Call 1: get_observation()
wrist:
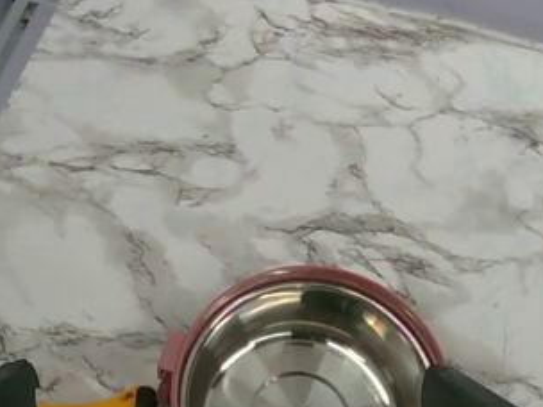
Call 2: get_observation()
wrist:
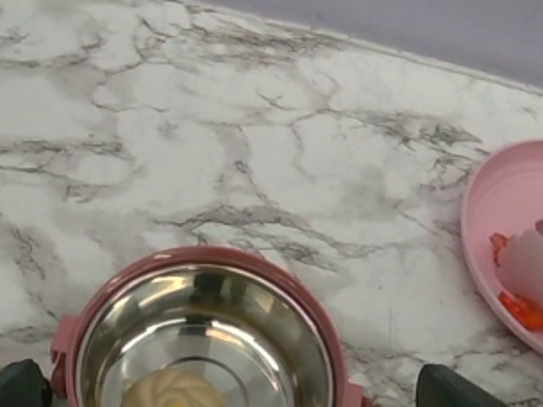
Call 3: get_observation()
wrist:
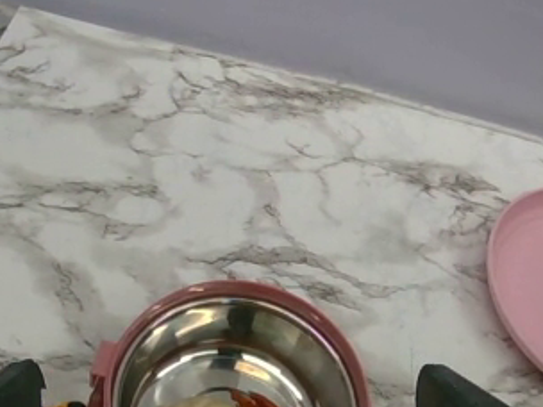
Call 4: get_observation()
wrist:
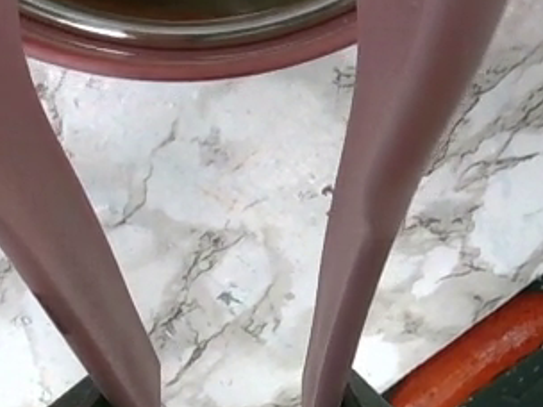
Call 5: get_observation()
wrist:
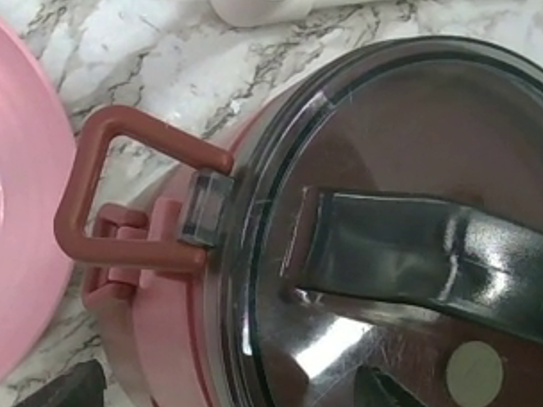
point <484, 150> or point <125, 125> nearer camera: point <125, 125>
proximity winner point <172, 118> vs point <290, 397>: point <290, 397>
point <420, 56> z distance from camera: 190mm
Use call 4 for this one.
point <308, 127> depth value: 288mm
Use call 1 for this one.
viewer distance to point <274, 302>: 387mm
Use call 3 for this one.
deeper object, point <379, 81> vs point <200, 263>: point <379, 81>
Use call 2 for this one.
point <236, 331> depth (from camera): 414mm
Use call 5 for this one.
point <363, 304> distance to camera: 179mm
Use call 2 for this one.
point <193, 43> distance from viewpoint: 577mm
